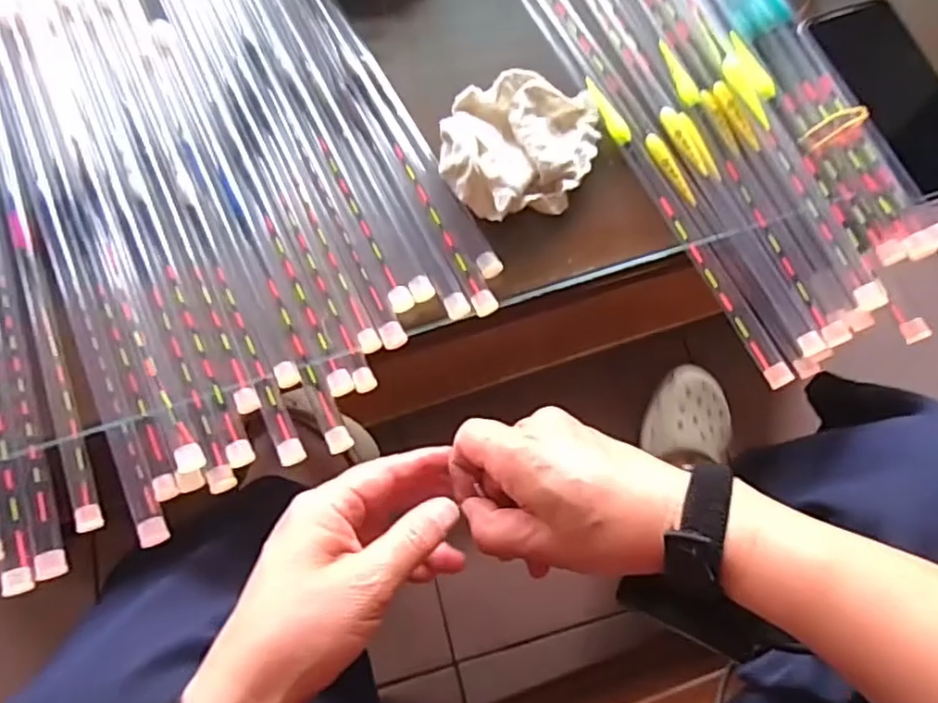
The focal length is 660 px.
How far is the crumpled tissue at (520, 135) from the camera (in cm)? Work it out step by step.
Endpoints: (439, 138), (602, 138)
Actual span: about 11.3 cm
Span in pixels = 602 - 439 = 163 px
Depth = focal length * actual span / span in pixels = 660 * 11.3 / 163 = 45.8 cm
